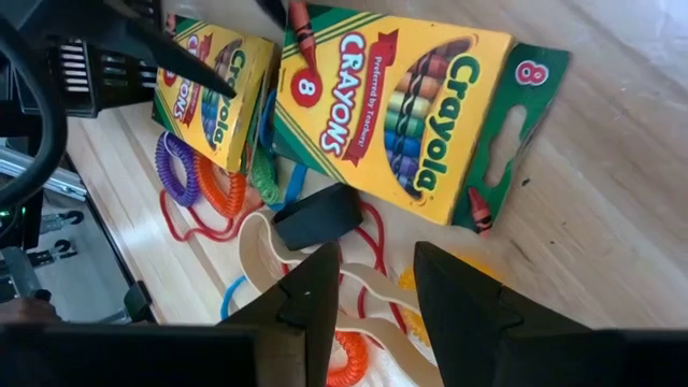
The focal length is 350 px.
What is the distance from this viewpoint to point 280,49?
0.181 metres

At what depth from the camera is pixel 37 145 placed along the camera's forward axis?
16.39 inches

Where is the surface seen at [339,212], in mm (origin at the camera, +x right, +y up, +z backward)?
(-2, -8, -159)

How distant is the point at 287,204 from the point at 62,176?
0.345 m

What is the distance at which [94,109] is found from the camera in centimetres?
23.0

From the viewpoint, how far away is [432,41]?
4.91 inches

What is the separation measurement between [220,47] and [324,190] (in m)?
0.094

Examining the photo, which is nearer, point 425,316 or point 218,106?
point 425,316

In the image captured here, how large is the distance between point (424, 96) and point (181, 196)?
20.2 centimetres

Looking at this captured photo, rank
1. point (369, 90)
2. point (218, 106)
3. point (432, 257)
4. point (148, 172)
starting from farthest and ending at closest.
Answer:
point (148, 172) > point (218, 106) > point (369, 90) > point (432, 257)

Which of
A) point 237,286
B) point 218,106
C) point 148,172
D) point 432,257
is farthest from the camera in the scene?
point 148,172

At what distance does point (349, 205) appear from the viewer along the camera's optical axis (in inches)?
6.32

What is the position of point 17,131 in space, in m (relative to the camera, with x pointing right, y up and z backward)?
(-0.374, 0.072, -0.397)

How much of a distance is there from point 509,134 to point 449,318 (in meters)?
0.078

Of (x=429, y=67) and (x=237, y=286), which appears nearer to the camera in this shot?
(x=429, y=67)

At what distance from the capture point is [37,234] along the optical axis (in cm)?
53.9

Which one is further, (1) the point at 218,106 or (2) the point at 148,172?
(2) the point at 148,172

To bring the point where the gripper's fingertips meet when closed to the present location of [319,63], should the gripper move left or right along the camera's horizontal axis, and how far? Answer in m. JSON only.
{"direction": "left", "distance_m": 0.021}

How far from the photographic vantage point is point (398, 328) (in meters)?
0.171

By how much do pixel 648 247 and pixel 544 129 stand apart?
0.049 meters

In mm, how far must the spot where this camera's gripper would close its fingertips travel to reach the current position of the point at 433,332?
29

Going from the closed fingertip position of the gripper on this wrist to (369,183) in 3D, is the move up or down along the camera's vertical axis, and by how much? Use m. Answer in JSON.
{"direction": "up", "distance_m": 0.023}

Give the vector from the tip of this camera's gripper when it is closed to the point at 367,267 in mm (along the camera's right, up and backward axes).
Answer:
(0, -16, -60)

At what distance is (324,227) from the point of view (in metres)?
0.162

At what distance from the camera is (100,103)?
23.2cm

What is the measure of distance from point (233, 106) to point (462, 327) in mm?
155

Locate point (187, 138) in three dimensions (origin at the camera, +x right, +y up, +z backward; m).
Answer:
(-0.097, 0.035, -0.215)
